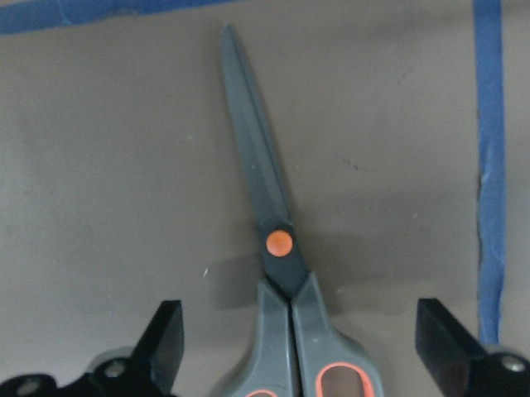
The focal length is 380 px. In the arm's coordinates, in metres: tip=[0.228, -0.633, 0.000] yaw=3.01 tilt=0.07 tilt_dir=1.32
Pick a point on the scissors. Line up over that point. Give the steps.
Scissors: at (299, 345)
Going straight down, the gripper lands at: (297, 336)
Gap right in the picture ≈ 0.001 m
Gap up in the picture ≈ 0.001 m
Picture right, in the arm's axes = (cos(yaw), sin(yaw)) = (cos(3.01), sin(3.01)) = (-0.991, 0.131)
Picture up, in the arm's axes = (-sin(yaw), cos(yaw)) = (-0.131, -0.991)
Move = gap right × picture right + gap up × picture up = 0.001 × (-0.991, 0.131) + 0.001 × (-0.131, -0.991) = (-0.001, -0.001) m
New position = tip + move = (0.228, -0.633) + (-0.001, -0.001) = (0.227, -0.634) m
Distance to move = √((-0.001)² + (-0.001)²) = 0.001 m
Lined up before moving (within 0.02 m)? 0.001 < 0.02, so yes
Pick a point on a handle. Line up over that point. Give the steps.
Handle: at (325, 349)
Going straight down, the gripper lands at: (297, 336)
Gap right in the picture ≈ 0.010 m
Gap up in the picture ≈ -0.001 m
Picture right, in the arm's axes = (cos(yaw), sin(yaw)) = (cos(3.01), sin(3.01)) = (-0.991, 0.131)
Picture up, in the arm's axes = (-sin(yaw), cos(yaw)) = (-0.131, -0.991)
Move = gap right × picture right + gap up × picture up = 0.010 × (-0.991, 0.131) + (-0.001) × (-0.131, -0.991) = (-0.010, 0.002) m
New position = tip + move = (0.228, -0.633) + (-0.010, 0.002) = (0.218, -0.631) m
Distance to move = √((-0.010)² + 0.002²) = 0.010 m
Lined up before moving (within 0.02 m)? 0.010 < 0.02, so yes
